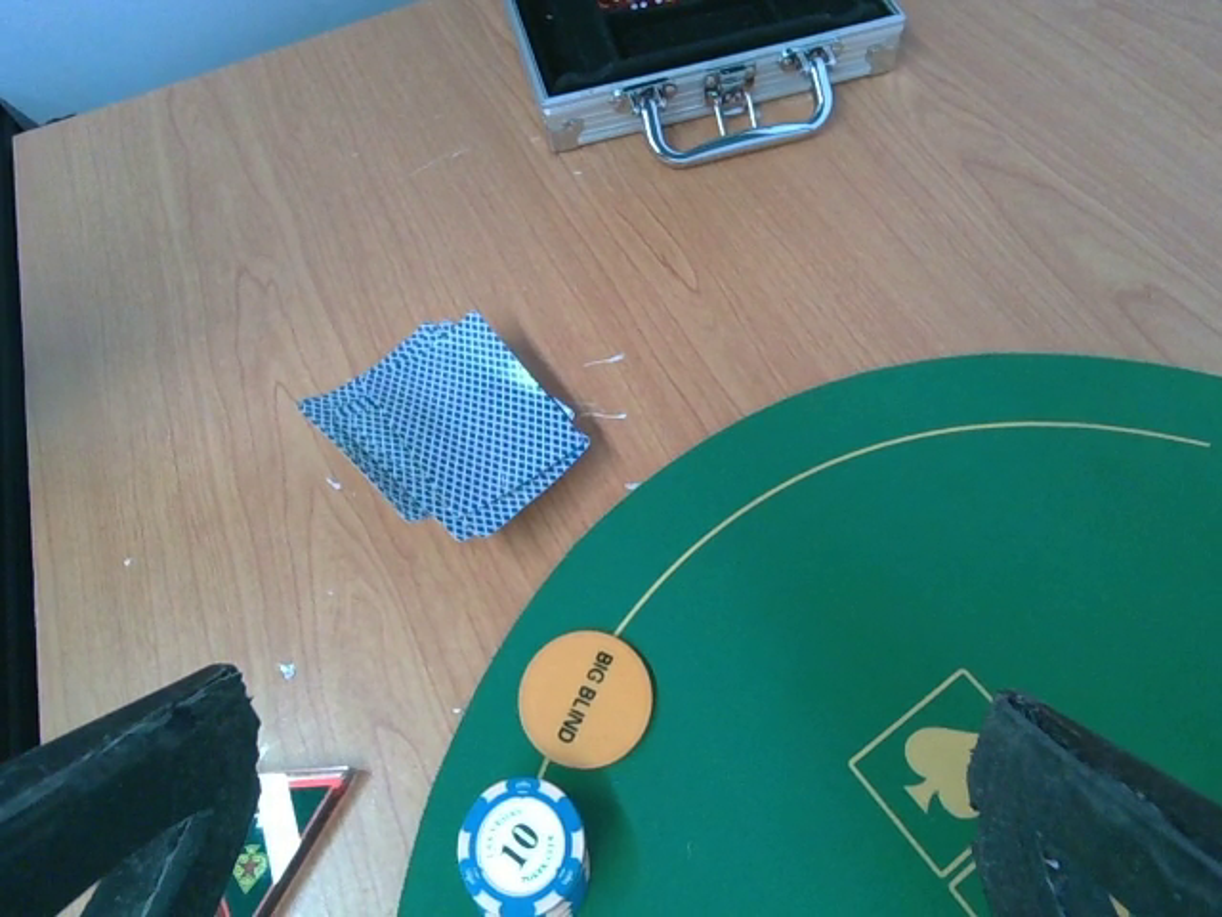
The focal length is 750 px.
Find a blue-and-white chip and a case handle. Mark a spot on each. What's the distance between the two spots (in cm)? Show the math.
Blue-and-white chip: pixel (524, 864), depth ≈ 22.9 cm
Case handle: pixel (646, 100), depth ≈ 40.1 cm
Difference across the image ≈ 32.1 cm
Depth difference = 40.1 − 22.9 = 17.2 cm
Total distance = √(difference across the image² + depth difference²) = √(32.1² + 17.2²) = 36.4 cm
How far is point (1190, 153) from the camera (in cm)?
37.9
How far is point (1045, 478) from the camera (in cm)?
29.9
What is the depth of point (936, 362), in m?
0.330
